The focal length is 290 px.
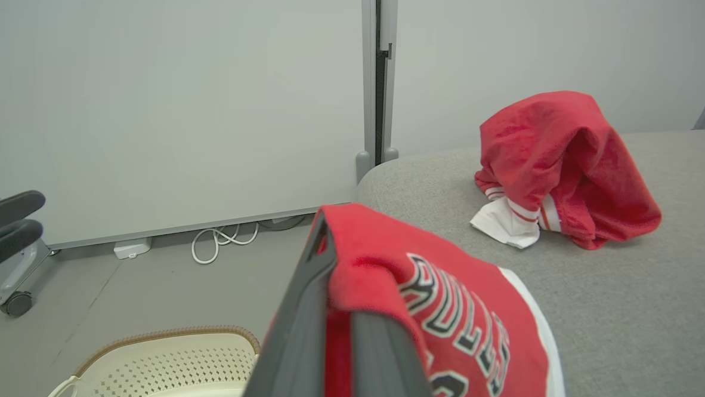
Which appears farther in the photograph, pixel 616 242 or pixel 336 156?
pixel 336 156

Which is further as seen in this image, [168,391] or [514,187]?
[168,391]

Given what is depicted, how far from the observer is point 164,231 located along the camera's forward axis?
82.7 cm

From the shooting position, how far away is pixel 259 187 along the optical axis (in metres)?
0.806

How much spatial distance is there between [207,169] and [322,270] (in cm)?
77.7

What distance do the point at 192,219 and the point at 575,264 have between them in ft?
2.848

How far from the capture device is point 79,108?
613mm

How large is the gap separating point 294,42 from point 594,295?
0.664 metres

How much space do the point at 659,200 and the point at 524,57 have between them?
0.529m

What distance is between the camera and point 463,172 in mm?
444

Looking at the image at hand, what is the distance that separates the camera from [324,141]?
771 millimetres

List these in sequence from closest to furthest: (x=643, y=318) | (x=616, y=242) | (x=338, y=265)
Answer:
1. (x=338, y=265)
2. (x=643, y=318)
3. (x=616, y=242)

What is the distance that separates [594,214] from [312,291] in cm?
32.9

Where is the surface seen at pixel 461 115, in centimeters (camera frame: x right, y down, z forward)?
(29.5, -22.4, 79.9)

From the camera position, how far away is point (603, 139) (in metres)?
0.235

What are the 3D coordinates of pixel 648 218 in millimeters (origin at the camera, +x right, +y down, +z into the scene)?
(283, 19, 275)

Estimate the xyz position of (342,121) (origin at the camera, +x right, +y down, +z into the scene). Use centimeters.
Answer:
(-2.8, -19.8, 75.1)

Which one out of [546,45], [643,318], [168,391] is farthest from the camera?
[546,45]

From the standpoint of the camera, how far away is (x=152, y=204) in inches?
30.36

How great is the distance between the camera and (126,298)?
28.01 inches

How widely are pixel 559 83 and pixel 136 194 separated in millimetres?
1173

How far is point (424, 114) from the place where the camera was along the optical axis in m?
0.782

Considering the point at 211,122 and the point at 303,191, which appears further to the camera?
the point at 303,191
